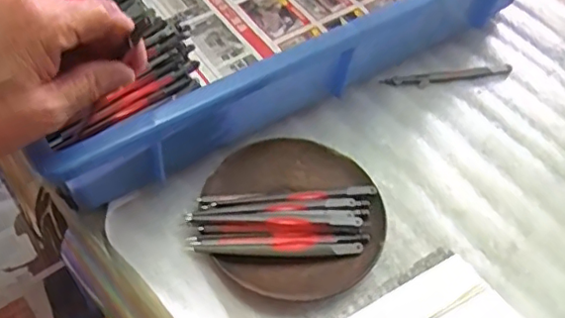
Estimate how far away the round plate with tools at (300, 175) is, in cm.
37.4
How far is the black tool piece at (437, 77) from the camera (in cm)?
45.4
